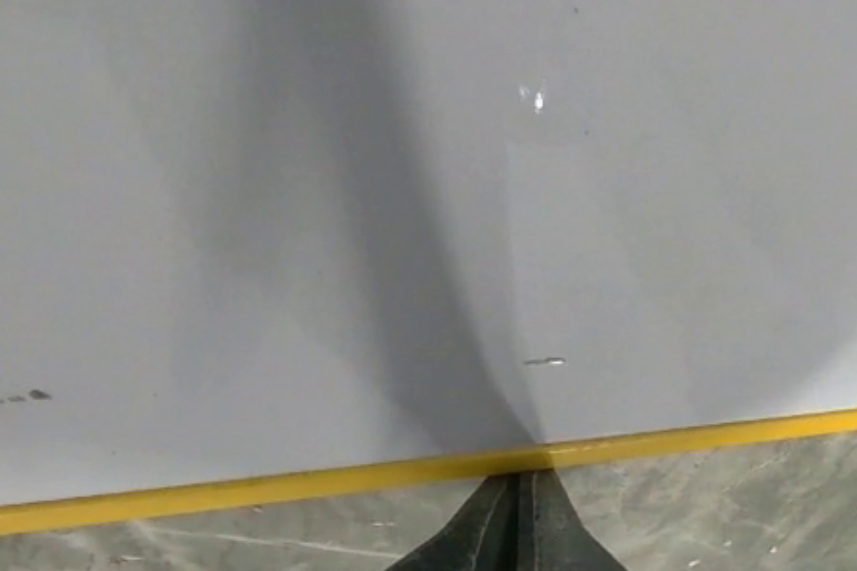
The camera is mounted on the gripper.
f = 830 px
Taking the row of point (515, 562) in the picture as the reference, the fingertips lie above it.
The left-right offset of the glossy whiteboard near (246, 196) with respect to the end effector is 1 inch to the left.
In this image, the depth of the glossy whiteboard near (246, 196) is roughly 4 inches.
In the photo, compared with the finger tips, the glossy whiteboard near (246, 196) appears higher.
